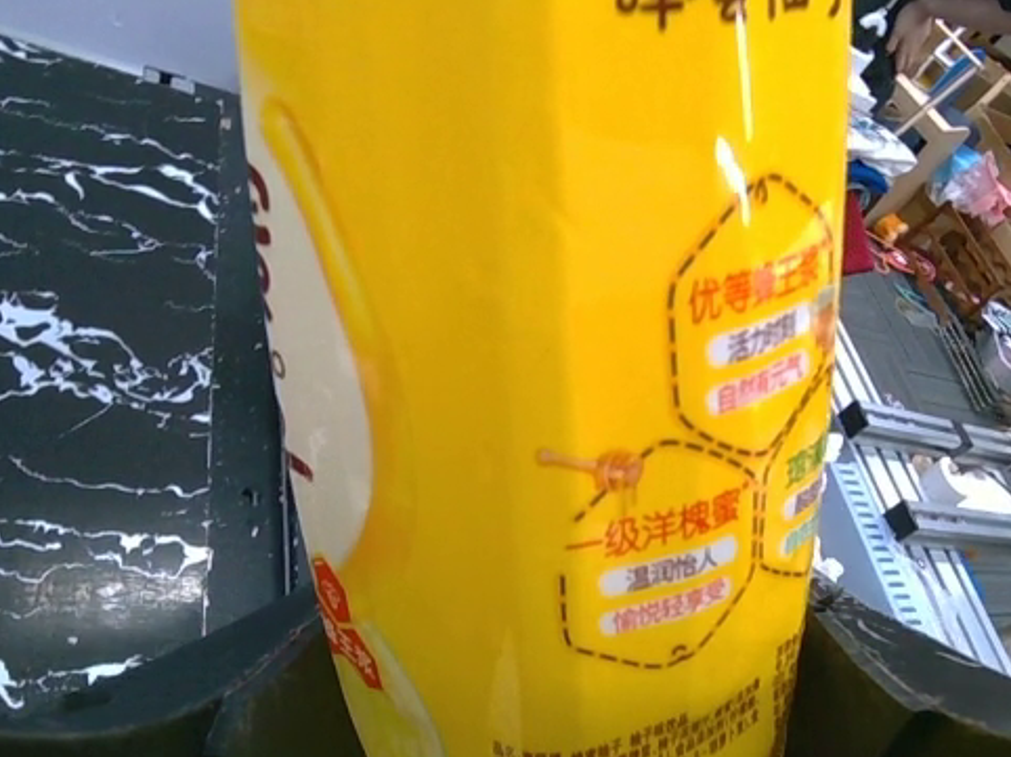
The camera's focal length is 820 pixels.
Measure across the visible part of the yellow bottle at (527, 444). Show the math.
True span ≈ 5.2 cm
Edges: (284, 444), (823, 444)
Span in the image = 823 - 284 = 539 px
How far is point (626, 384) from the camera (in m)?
0.064
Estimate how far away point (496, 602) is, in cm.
7.2
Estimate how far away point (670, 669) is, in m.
0.078
